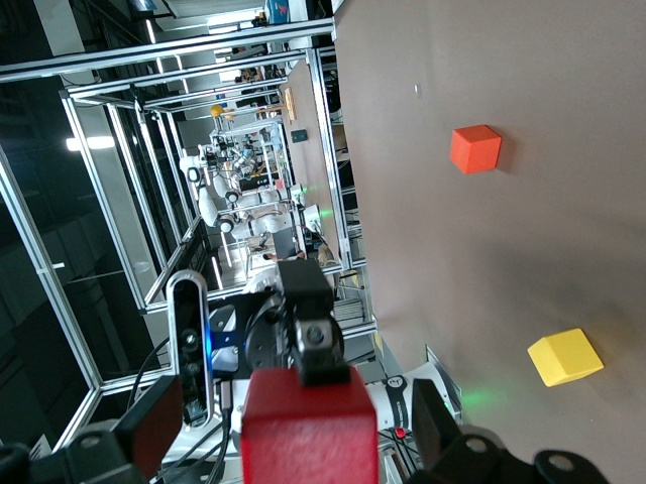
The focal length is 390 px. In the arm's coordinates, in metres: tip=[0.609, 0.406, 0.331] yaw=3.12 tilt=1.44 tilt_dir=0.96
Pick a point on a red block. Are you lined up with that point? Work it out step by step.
Red block: at (308, 429)
Spot straight below the gripper: (299, 385)
Gap right in the picture ≈ 0.018 m
Gap up in the picture ≈ 0.007 m, ignoring height (the point only appears below the landing spot because of the viewpoint)
Picture right, in the arm's axes = (cos(yaw), sin(yaw)) = (cos(3.12), sin(3.12)) = (-1.000, 0.022)
Picture up, in the arm's axes = (-sin(yaw), cos(yaw)) = (-0.022, -1.000)
Move = gap right × picture right + gap up × picture up = 0.018 × (-1.000, 0.022) + 0.007 × (-0.022, -1.000) = (-0.018, -0.007) m
Target = tip + move = (0.609, 0.406) + (-0.018, -0.007) = (0.591, 0.399) m
Distance to move = √((-0.018)² + (-0.007)²) = 0.019 m
Lined up (within 0.02 m)? 0.019 < 0.02, so yes
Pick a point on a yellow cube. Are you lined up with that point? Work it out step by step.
Yellow cube: at (565, 355)
Spot straight below the gripper: (299, 385)
Gap right in the picture ≈ 0.001 m
Gap up in the picture ≈ -0.283 m, ignoring height (the point only appears above the landing spot because of the viewpoint)
Picture right, in the arm's axes = (cos(yaw), sin(yaw)) = (cos(3.12), sin(3.12)) = (-1.000, 0.022)
Picture up, in the arm's axes = (-sin(yaw), cos(yaw)) = (-0.022, -1.000)
Move = gap right × picture right + gap up × picture up = 0.001 × (-1.000, 0.022) + (-0.283) × (-0.022, -1.000) = (0.005, 0.283) m
Target = tip + move = (0.609, 0.406) + (0.005, 0.283) = (0.614, 0.689) m
Distance to move = √(0.005² + 0.283²) = 0.283 m
Lined up (within 0.02 m)? 0.283 ≥ 0.02, so no
